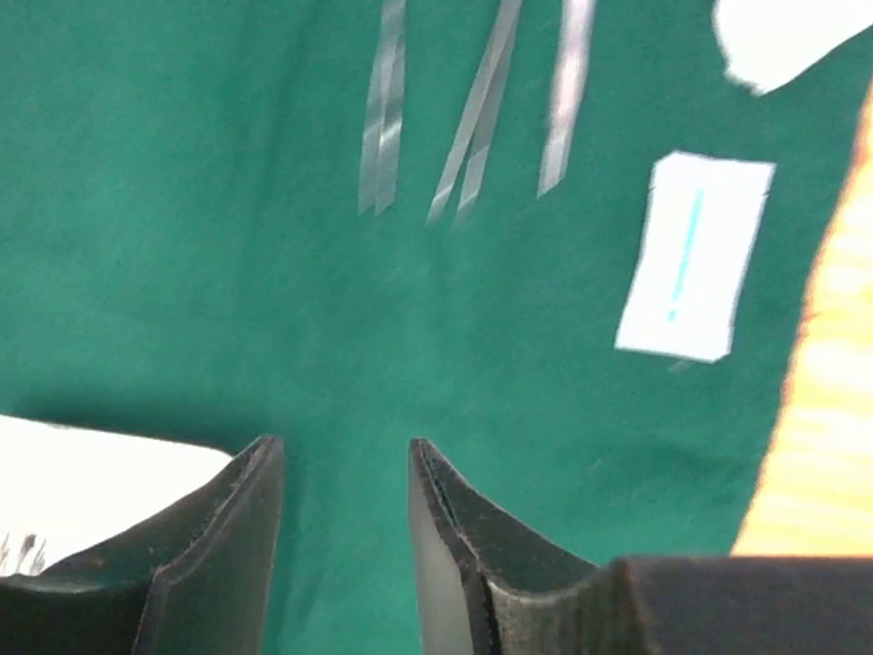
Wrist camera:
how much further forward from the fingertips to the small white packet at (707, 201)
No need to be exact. 18 centimeters
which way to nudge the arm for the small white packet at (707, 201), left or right Right
